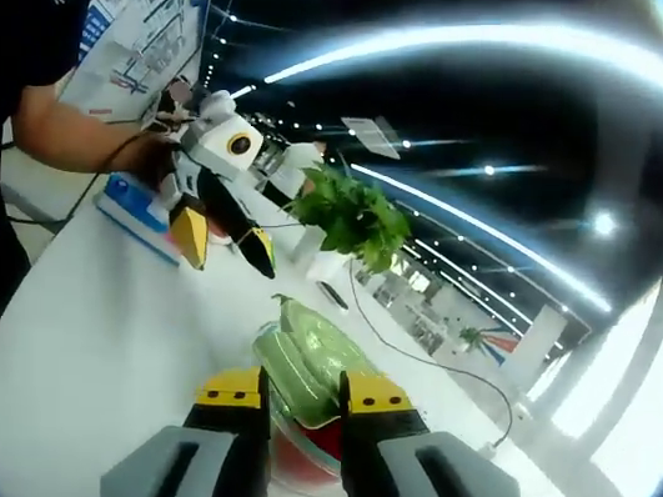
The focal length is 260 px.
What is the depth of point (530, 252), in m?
3.275
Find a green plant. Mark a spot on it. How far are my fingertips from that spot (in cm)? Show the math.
Where the fingertips would meet: pixel (337, 351), depth ~ 12.8 cm
Green plant: pixel (363, 226), depth ~ 63.8 cm
Forward = object depth - fingertip depth = 63.8 - 12.8 = 51.0 cm
Right of the fingertips ~ 10.8 cm
Down from the fingertips ~ -9.8 cm
Straight-line distance = sqrt(forward**2 + right**2 + down**2) = sqrt(51.0**2 + 10.8**2 + (-9.8)**2) = 53.0 cm
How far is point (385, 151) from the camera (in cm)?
451.5
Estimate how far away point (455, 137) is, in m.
3.090
